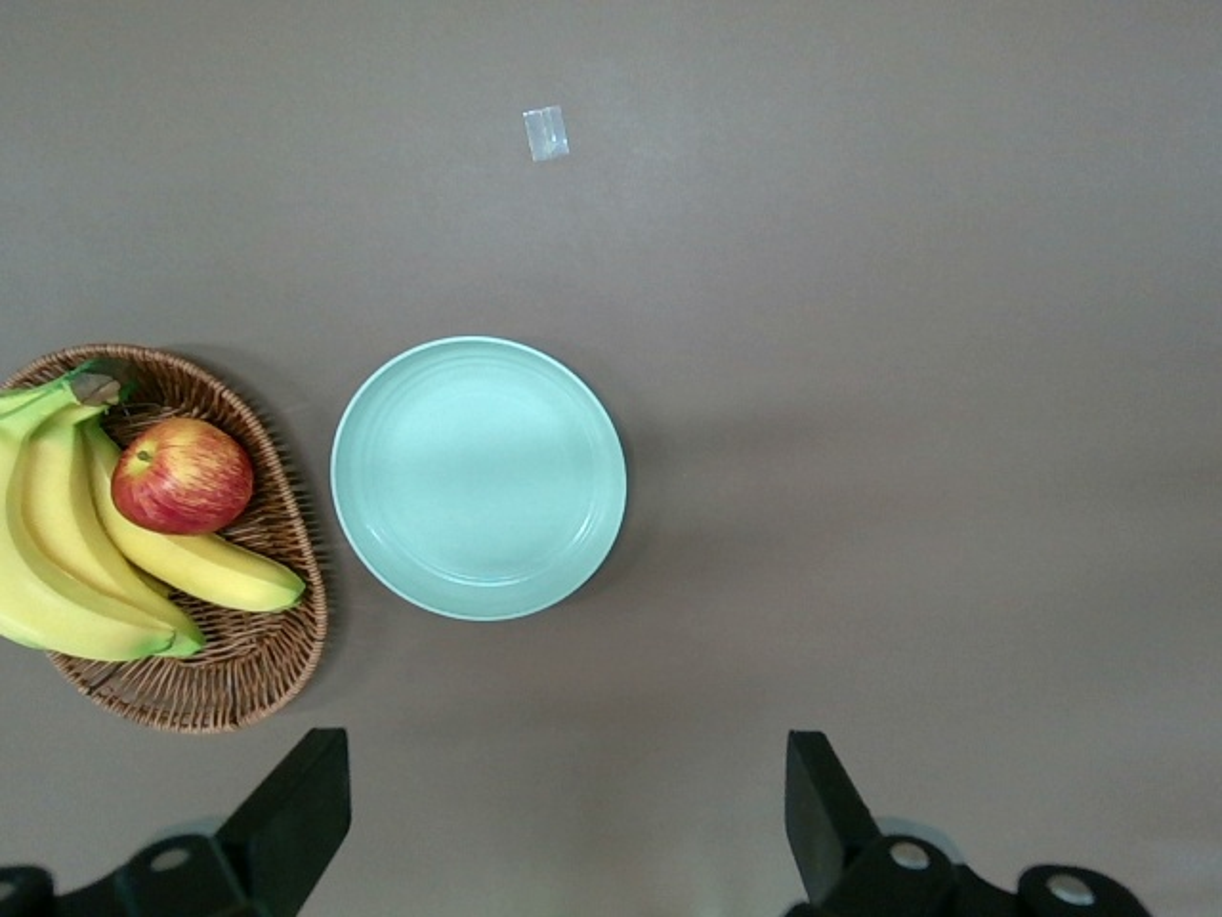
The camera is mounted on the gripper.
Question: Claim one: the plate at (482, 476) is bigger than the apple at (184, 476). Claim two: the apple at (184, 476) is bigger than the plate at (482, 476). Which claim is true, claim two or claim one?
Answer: claim one

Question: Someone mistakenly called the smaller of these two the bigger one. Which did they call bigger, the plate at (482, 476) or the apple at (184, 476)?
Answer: the apple

